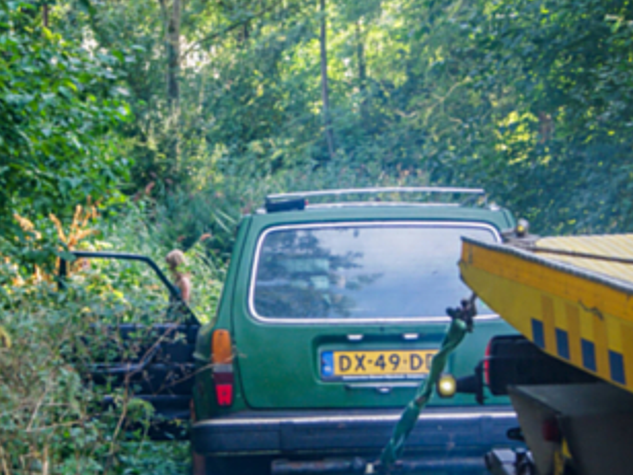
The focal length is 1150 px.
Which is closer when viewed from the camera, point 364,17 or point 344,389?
point 344,389

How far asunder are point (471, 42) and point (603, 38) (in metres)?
1.79

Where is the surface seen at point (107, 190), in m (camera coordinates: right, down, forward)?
(-1.79, -0.40, 9.79)

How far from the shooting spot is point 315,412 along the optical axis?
6067 millimetres

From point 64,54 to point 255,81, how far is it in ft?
69.2

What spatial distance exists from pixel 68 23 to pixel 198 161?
23.8 feet

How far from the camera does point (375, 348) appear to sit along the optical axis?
6152mm

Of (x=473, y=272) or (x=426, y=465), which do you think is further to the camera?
(x=426, y=465)

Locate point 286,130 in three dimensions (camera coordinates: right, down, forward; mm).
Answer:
(-803, -2842, 30707)

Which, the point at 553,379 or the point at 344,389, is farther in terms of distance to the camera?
the point at 344,389

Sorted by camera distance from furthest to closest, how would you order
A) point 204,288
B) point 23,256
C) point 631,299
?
1. point 204,288
2. point 23,256
3. point 631,299

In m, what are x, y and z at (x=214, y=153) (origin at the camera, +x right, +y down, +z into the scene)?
(-2.19, -1.81, 24.68)

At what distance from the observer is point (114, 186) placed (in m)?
10.0

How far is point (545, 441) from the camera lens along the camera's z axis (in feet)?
11.9

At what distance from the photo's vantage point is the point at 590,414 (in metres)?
3.32

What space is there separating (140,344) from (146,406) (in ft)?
2.41

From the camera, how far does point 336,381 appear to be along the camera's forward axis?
6113mm

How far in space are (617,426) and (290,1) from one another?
3254cm

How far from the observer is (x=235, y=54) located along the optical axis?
31215mm

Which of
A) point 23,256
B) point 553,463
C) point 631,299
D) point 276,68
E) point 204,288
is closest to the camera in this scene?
point 631,299

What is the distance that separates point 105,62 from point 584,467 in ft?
25.8

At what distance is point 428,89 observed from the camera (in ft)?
102

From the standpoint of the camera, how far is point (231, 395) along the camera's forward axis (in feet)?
20.0
